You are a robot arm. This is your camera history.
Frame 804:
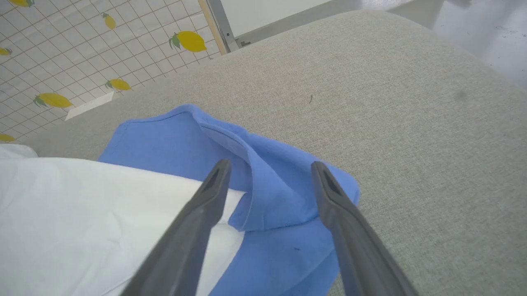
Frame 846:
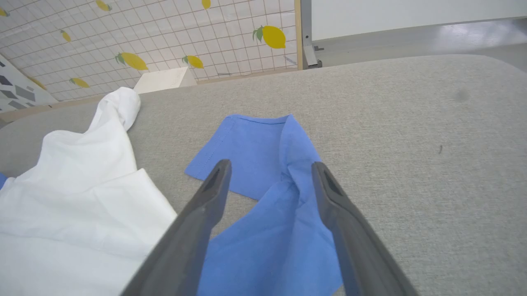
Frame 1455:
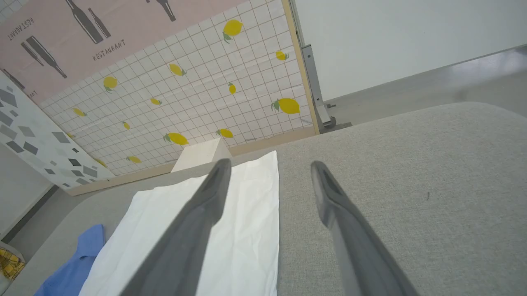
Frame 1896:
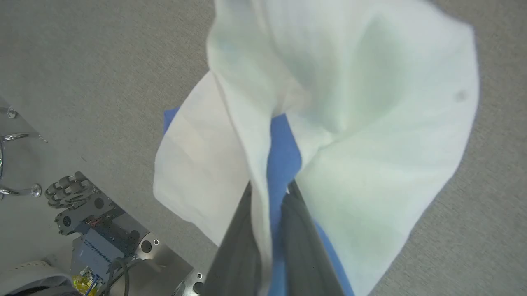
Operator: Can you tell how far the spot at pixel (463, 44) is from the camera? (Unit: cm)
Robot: 14.4 cm
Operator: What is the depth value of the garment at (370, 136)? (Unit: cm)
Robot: 15.8 cm
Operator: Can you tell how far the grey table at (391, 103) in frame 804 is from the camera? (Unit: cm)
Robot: 19.9 cm
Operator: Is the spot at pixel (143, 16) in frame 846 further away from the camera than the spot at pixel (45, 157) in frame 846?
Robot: Yep
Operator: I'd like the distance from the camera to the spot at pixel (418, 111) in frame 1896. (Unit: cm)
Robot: 14.9 cm
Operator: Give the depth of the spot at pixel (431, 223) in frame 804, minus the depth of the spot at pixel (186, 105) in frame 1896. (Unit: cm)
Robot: -4.3 cm
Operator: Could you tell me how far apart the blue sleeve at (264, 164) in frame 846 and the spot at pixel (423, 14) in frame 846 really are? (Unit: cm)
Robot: 101.0 cm
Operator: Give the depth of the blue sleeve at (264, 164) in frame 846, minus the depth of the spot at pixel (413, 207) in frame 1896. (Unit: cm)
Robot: 6.8 cm
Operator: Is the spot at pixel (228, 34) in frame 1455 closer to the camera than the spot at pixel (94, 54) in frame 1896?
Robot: Nope
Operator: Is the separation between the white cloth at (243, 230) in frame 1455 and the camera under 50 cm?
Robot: Yep
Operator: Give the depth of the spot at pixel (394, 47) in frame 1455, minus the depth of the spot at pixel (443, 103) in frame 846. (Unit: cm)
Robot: 59.9 cm
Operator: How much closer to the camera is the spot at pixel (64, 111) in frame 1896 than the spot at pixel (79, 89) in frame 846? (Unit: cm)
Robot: 71.3 cm
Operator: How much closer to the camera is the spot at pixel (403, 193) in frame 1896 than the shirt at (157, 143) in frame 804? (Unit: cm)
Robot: 7.5 cm
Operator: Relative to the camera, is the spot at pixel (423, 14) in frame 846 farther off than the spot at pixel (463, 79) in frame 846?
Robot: Yep
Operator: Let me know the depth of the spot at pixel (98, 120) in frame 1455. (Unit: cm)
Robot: 95.2 cm
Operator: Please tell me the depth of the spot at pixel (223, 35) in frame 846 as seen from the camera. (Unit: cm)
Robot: 71.0 cm
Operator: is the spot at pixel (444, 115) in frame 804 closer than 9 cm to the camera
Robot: Nope
